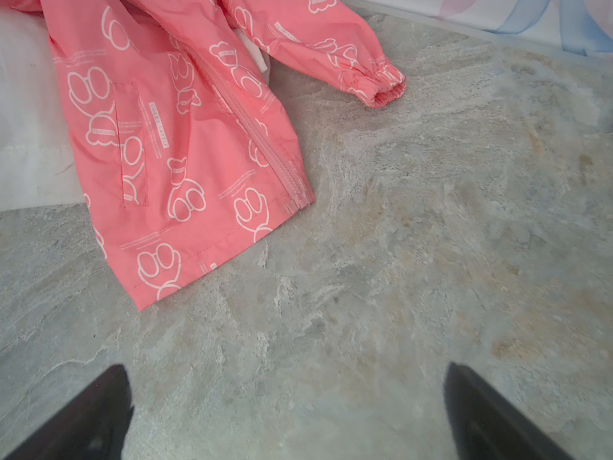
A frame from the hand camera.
<question>If I flick the coral-pink jacket at (168, 103) sideways toward whichever left-or-right border of the image is farthest, does it go left or right?</question>
<answer>right</answer>
<question>Suppose a toy car drives from the coral-pink jacket at (168, 103) straight to the photo's right side. Does it have to cross the middle of the photo?</question>
<answer>yes</answer>
